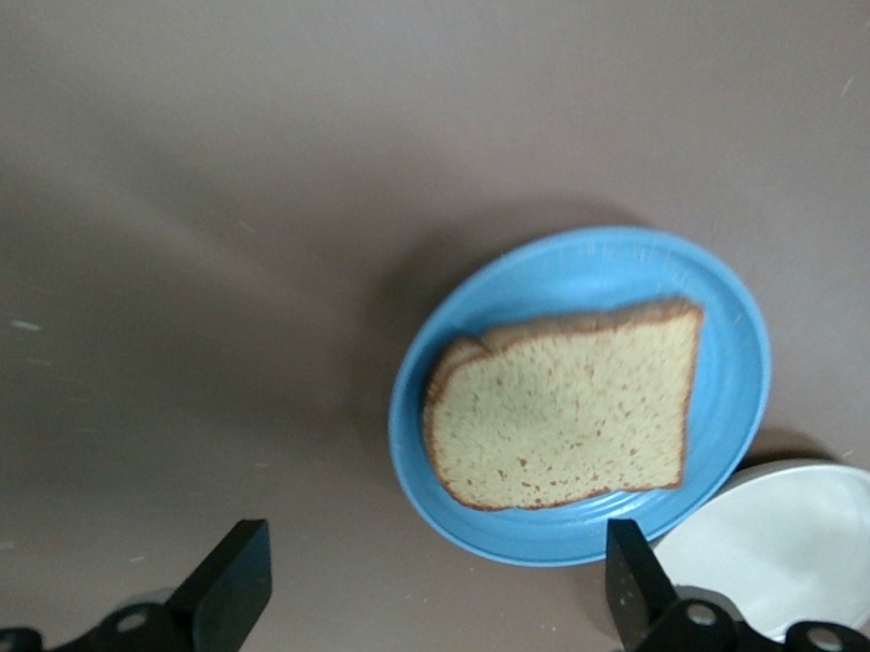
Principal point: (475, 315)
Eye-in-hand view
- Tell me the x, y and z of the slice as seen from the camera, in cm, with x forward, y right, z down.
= (26.4, 4.0, 4.4)
